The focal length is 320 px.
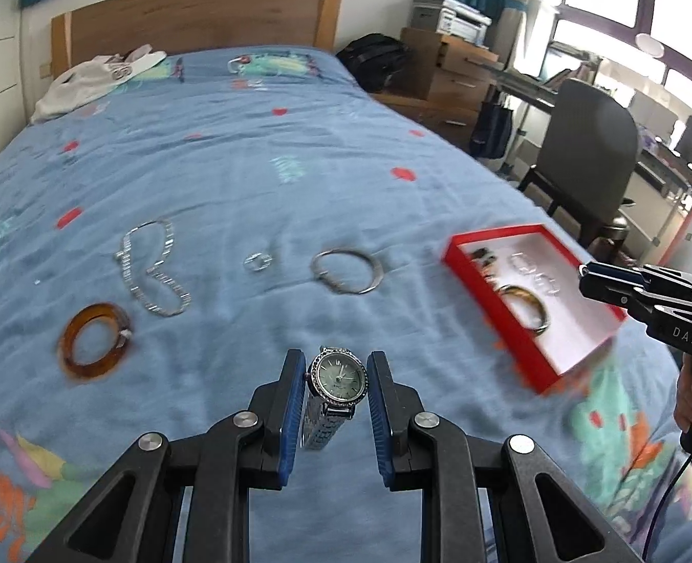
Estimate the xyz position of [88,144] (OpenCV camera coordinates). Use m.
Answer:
(-0.575, -0.309, 0.481)

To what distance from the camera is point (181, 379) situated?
0.217 m

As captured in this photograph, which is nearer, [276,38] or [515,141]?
[276,38]

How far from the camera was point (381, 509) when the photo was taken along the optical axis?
176 mm

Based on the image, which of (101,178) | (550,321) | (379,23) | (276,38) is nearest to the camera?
(550,321)

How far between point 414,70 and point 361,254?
170.9 centimetres

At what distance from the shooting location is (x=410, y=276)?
0.337m

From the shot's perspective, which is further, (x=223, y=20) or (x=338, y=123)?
(x=223, y=20)

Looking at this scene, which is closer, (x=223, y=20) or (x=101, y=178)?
(x=101, y=178)

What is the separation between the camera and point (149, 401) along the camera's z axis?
0.197 m

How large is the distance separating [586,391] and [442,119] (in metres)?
1.790

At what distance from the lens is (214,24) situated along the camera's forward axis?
1067mm

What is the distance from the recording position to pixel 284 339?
258mm

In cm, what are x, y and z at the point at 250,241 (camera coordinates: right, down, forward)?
(-10.5, -4.4, 33.4)

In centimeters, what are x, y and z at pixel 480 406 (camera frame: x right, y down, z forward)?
(11.5, 10.6, 23.6)

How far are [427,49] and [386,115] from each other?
100.7 cm

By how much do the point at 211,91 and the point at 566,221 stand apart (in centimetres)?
198.7

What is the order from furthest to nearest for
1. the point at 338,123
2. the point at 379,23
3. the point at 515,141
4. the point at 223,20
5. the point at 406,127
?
the point at 515,141 → the point at 379,23 → the point at 223,20 → the point at 406,127 → the point at 338,123

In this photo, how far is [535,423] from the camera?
235 millimetres

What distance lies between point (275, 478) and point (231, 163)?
49.4 cm

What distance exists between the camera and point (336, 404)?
4.18 inches

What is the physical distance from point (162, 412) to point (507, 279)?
1.326 ft

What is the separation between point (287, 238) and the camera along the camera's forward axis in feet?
1.142
